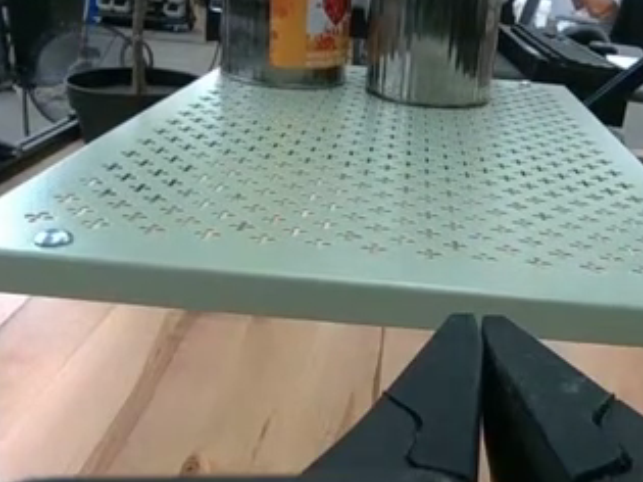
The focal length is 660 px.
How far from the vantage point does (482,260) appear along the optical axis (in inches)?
7.43

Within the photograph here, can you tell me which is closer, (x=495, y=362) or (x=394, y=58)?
(x=495, y=362)

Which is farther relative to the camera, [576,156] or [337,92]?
[337,92]

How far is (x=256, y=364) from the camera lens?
0.38m

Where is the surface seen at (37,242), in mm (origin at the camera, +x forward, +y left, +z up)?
(189, 74, 0)

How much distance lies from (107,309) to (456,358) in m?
0.37

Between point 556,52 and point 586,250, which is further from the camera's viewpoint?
point 556,52

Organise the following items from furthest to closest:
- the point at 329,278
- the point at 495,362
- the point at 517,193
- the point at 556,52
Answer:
the point at 556,52, the point at 517,193, the point at 329,278, the point at 495,362

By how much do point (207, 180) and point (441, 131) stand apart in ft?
0.42

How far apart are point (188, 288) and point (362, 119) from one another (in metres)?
0.17

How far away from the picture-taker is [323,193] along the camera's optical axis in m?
0.23

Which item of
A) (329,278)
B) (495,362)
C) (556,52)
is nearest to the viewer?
(495,362)

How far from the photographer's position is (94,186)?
8.85 inches

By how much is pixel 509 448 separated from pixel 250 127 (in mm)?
238

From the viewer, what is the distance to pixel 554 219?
0.21 meters

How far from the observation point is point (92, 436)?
329 mm

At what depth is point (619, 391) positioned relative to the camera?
0.37 m

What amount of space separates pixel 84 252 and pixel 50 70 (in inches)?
152.34

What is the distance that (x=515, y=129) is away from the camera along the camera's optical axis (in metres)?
0.32

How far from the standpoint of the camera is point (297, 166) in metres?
0.26

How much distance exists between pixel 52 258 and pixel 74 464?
0.543ft

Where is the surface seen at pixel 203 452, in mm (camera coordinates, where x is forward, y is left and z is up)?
(321, 53, -98)

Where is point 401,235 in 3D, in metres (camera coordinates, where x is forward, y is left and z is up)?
(0.202, -0.025, 0.002)
